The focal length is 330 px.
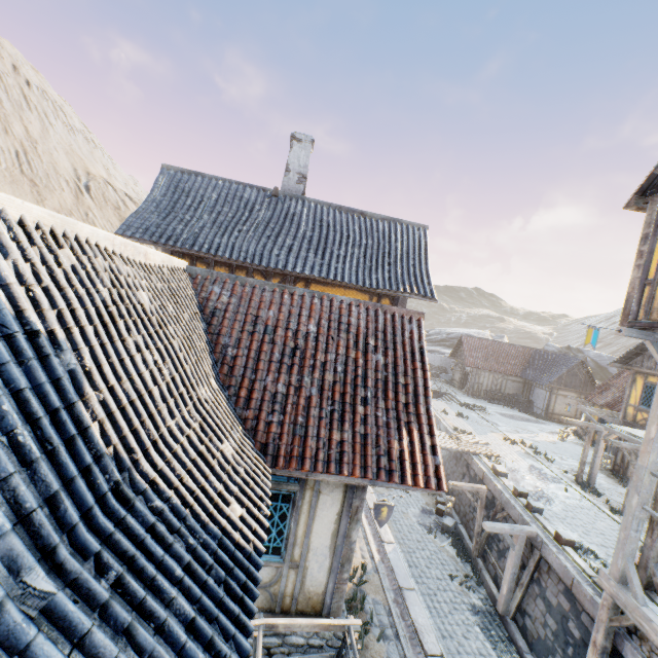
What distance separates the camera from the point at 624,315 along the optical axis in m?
7.77

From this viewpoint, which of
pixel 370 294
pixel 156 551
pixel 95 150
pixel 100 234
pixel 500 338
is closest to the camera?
pixel 156 551

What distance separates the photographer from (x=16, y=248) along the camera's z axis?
2.60 meters

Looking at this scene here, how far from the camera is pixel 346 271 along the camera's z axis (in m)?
10.9

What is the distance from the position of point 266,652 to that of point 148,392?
17.0 feet

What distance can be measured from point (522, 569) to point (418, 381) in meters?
9.69

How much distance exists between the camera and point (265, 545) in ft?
19.1

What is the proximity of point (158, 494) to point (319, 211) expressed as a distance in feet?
37.2

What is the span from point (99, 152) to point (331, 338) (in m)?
99.6

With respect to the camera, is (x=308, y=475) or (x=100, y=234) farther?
(x=308, y=475)

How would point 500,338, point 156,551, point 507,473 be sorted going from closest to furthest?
point 156,551, point 507,473, point 500,338

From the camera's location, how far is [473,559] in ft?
45.0

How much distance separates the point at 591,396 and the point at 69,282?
103 ft

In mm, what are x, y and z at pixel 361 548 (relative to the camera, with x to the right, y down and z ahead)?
(857, 5812, 8711)

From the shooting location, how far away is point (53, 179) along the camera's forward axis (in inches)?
2212

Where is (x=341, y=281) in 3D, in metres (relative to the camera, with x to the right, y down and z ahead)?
(0.41, -1.53, 10.51)

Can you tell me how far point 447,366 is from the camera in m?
39.7

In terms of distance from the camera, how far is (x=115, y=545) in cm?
207

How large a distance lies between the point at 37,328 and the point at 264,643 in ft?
20.4

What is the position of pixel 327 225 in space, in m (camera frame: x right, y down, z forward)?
(-0.06, -3.79, 12.07)

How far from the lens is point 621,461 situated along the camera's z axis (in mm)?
18016

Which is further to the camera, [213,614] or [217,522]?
[217,522]

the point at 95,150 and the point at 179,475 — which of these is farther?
the point at 95,150
